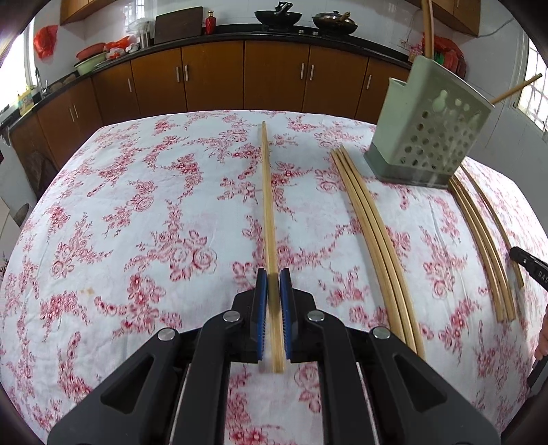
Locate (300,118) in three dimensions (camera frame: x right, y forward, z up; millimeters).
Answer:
(39, 271, 146)

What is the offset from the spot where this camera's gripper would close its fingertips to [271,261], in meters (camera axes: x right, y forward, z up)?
(-0.001, 0.000, 0.010)

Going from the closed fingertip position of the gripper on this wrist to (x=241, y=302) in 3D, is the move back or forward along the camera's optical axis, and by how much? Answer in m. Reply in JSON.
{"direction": "back", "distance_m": 0.041}

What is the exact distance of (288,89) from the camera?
1.094 m

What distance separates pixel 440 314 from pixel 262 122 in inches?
11.18

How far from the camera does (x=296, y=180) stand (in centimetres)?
18.8

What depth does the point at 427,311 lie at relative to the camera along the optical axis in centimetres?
11.3

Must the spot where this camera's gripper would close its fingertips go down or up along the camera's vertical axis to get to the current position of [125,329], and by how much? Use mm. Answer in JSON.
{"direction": "down", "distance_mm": 31}

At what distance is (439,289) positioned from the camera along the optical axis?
12.4 cm

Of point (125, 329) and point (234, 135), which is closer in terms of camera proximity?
point (125, 329)

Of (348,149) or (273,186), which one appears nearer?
(273,186)

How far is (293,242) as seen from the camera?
14.6 centimetres

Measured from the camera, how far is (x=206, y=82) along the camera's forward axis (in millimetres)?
1025

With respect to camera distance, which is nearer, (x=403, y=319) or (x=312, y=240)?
(x=403, y=319)

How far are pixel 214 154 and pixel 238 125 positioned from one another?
0.065 metres

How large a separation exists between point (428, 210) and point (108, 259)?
298mm

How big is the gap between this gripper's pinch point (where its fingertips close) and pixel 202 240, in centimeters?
5.5

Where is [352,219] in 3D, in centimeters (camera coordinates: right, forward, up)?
(6.5, 16.4, 0.2)

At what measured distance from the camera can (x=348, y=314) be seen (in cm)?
11.5

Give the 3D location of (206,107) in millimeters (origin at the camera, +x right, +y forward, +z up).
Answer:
(-428, 1159, 734)

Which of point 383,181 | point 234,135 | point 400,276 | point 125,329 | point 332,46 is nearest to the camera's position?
point 125,329

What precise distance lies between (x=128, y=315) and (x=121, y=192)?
0.124 meters

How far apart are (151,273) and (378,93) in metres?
1.505

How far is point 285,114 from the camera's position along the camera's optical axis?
27.5cm

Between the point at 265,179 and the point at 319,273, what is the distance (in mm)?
94

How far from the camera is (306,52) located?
903 millimetres

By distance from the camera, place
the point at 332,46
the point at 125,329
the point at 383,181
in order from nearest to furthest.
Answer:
the point at 125,329
the point at 383,181
the point at 332,46
